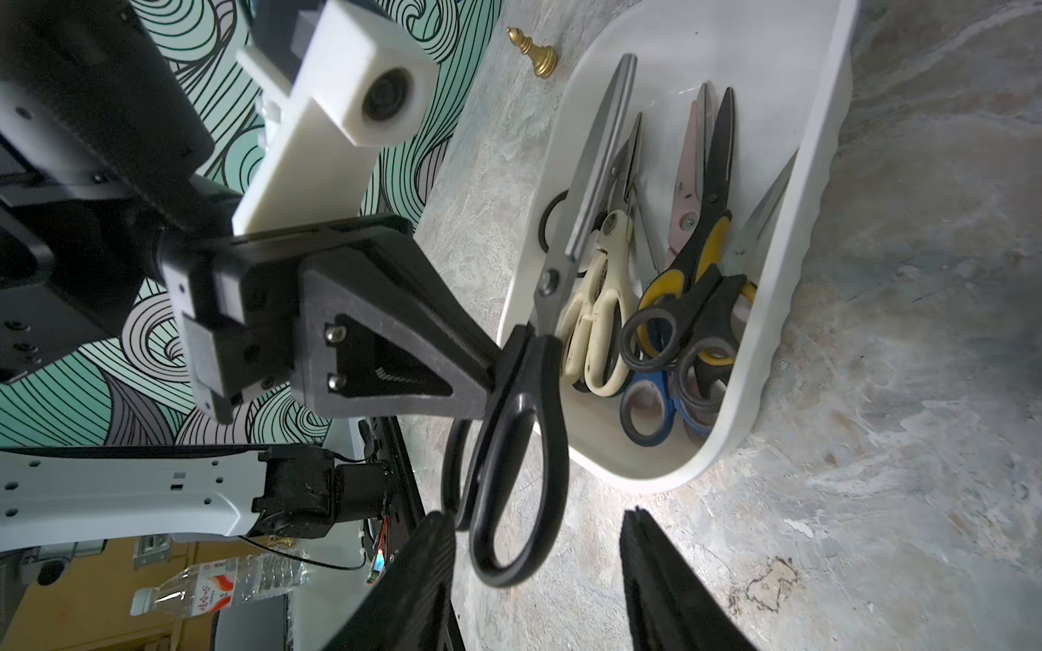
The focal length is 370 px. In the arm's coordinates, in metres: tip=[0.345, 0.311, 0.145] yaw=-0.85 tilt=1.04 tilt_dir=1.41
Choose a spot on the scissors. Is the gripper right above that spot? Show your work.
Scissors: pixel (522, 403)
Where the gripper would land: (565, 522)
Gap right in the picture: about -0.015 m
Gap up in the picture: about 0.031 m
Picture right, in the arm's axes = (cos(yaw), sin(yaw)) = (cos(-0.85), sin(-0.85)) = (0.660, -0.751)
Picture up, in the arm's axes = (-sin(yaw), cos(yaw)) = (0.751, 0.660)
Move = gap right * picture right + gap up * picture up = -0.015 * (0.660, -0.751) + 0.031 * (0.751, 0.660) = (0.013, 0.032) m
Goal = tip + move = (0.345, 0.311) + (0.013, 0.032) = (0.358, 0.343) m
Distance to move = sqrt(0.013^2 + 0.032^2) = 0.035 m
Lined up (within 0.02 m)? 0.035 >= 0.02, so no
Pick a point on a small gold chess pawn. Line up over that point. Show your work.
Small gold chess pawn: pixel (540, 52)
Where the gripper would land: (565, 522)
Gap right in the picture: about -0.133 m
Gap up in the picture: about 0.368 m
Picture right, in the arm's axes = (cos(yaw), sin(yaw)) = (cos(-0.85), sin(-0.85)) = (0.660, -0.751)
Picture up, in the arm's axes = (-sin(yaw), cos(yaw)) = (0.751, 0.660)
Move = gap right * picture right + gap up * picture up = -0.133 * (0.660, -0.751) + 0.368 * (0.751, 0.660) = (0.189, 0.343) m
Goal = tip + move = (0.345, 0.311) + (0.189, 0.343) = (0.534, 0.654) m
Distance to move = sqrt(0.189^2 + 0.343^2) = 0.392 m
Already lined up (within 0.02 m)? 0.392 >= 0.02, so no
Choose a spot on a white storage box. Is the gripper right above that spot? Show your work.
White storage box: pixel (768, 48)
Where the gripper would land: (565, 522)
Gap right in the picture: about 0.047 m
Gap up in the picture: about 0.228 m
Picture right, in the arm's axes = (cos(yaw), sin(yaw)) = (cos(-0.85), sin(-0.85)) = (0.660, -0.751)
Picture up, in the arm's axes = (-sin(yaw), cos(yaw)) = (0.751, 0.660)
Move = gap right * picture right + gap up * picture up = 0.047 * (0.660, -0.751) + 0.228 * (0.751, 0.660) = (0.202, 0.115) m
Goal = tip + move = (0.345, 0.311) + (0.202, 0.115) = (0.547, 0.426) m
Distance to move = sqrt(0.202^2 + 0.115^2) = 0.232 m
Lined up (within 0.02 m)? 0.232 >= 0.02, so no
